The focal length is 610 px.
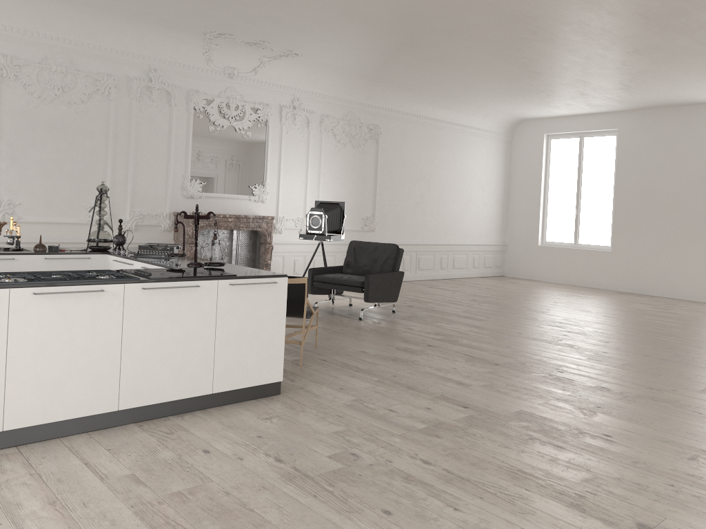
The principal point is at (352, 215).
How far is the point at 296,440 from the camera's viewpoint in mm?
3605

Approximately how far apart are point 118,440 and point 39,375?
1.87ft

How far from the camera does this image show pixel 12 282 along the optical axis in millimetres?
3354

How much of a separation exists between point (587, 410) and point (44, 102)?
7264 mm

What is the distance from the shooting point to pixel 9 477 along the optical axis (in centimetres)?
294

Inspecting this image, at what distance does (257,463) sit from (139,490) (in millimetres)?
621

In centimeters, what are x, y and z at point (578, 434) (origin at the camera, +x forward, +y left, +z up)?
(396, -146, -142)

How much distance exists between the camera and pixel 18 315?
3286 millimetres

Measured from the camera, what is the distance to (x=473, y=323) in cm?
797

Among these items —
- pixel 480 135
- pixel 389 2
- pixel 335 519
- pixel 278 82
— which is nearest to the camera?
pixel 335 519

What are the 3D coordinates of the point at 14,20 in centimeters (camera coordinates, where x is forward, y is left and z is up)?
(759, 422, 244)

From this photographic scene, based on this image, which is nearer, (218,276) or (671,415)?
(218,276)

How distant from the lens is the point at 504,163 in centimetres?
1483

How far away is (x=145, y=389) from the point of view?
3.78 m

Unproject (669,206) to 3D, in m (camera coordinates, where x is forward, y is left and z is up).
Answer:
(12.20, -6.33, 0.19)

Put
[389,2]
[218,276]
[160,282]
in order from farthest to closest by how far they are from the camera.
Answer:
1. [389,2]
2. [218,276]
3. [160,282]

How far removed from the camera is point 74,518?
102 inches

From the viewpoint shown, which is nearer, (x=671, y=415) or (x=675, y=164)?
(x=671, y=415)

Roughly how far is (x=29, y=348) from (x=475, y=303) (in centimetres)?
756

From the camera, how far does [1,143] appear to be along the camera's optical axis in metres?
7.59

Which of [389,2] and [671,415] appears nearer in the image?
[671,415]

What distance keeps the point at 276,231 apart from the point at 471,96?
4884 millimetres

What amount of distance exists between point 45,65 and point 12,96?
585 millimetres
